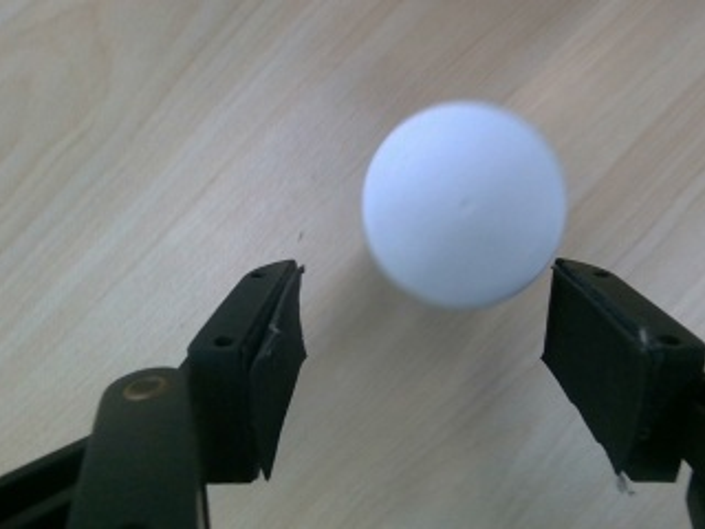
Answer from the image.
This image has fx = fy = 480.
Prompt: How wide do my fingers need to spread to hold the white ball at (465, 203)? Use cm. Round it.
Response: Around 4 centimeters

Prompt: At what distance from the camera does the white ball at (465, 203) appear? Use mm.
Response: Around 93 millimeters

